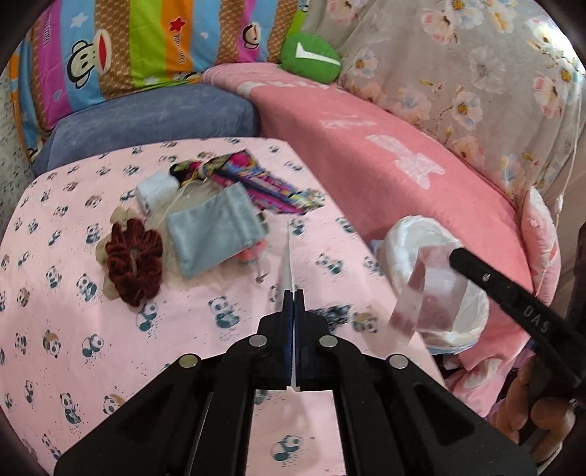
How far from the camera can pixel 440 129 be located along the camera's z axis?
0.819 meters

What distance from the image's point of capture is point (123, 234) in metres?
0.177

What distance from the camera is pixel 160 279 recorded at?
0.218 metres

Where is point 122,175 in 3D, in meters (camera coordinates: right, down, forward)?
(-0.300, -0.109, 0.301)

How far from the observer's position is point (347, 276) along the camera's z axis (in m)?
0.288

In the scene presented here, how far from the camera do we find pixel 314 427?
0.158m

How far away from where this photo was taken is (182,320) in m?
0.199

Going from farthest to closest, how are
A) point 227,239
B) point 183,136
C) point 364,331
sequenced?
1. point 183,136
2. point 364,331
3. point 227,239

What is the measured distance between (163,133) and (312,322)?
647 millimetres

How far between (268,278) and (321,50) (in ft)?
4.226

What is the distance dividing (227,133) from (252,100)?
0.149 m

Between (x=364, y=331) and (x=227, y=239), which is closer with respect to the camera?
(x=227, y=239)

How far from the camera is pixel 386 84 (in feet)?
2.920

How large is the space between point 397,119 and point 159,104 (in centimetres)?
99.0

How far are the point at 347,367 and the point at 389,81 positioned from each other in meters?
1.248

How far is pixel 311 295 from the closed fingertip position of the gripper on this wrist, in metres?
0.132

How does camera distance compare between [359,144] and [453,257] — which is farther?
[359,144]

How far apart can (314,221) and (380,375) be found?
285 mm

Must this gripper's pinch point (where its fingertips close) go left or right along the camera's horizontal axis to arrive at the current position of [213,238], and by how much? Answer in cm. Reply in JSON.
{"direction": "left", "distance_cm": 8.0}

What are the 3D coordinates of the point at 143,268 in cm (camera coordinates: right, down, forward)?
(-15.6, 3.1, 19.5)

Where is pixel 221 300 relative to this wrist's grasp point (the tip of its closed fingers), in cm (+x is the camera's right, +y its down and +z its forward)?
(-7.7, 3.2, 9.5)

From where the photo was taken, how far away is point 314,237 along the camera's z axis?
319 millimetres

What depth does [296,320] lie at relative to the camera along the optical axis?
0.095 m

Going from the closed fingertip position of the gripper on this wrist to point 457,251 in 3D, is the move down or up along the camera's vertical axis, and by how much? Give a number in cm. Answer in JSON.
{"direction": "up", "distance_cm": 2.4}

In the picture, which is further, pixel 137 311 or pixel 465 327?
pixel 465 327

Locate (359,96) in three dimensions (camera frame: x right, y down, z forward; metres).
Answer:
(0.368, -0.791, 1.048)

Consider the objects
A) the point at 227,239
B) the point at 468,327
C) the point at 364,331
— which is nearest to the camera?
the point at 227,239
